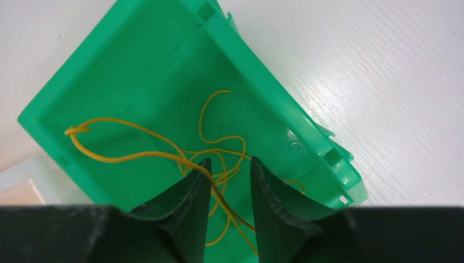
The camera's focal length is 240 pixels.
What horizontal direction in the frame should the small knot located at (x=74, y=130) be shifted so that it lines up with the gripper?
right

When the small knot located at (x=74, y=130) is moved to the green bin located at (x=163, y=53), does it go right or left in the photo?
right

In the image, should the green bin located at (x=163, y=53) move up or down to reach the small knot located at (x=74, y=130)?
down

